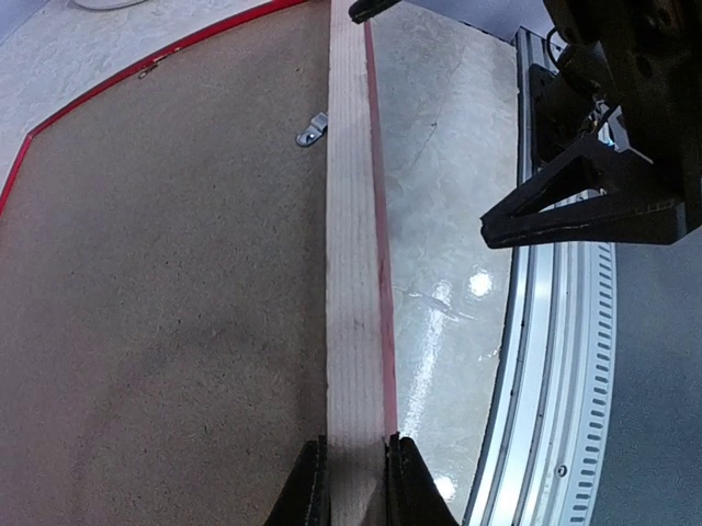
**Can you measure the small metal clip at x=313, y=130 to the surface at x=299, y=279 (centimetres)?**
6.1

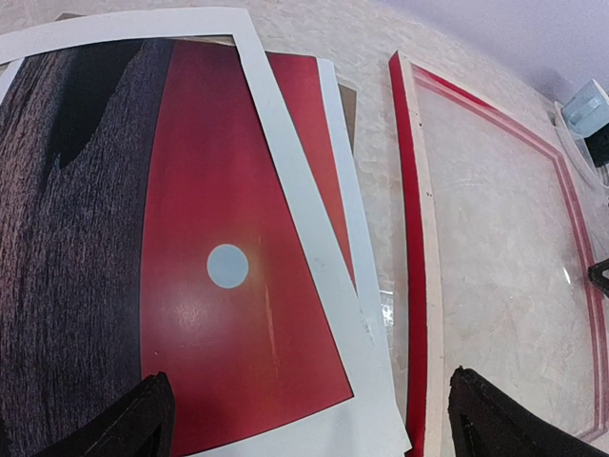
**Can you measure the surface at x=338, y=151 to the brown backing board at x=348, y=105 (centimetres)?**
6.1

